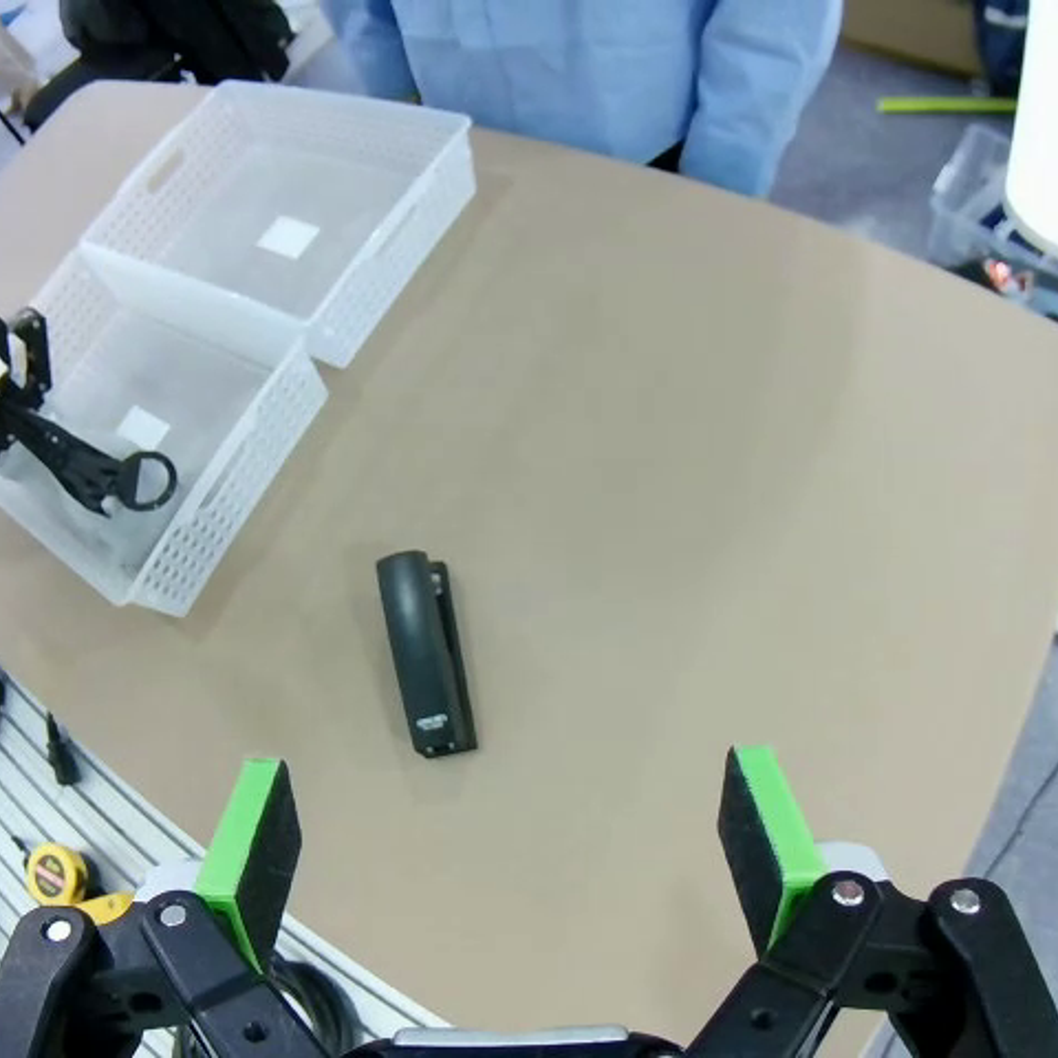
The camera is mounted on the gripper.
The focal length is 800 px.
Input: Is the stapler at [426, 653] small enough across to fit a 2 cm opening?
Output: nope
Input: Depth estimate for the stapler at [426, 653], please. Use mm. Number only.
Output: 439
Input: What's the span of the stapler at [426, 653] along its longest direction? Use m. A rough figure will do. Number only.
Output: 0.12
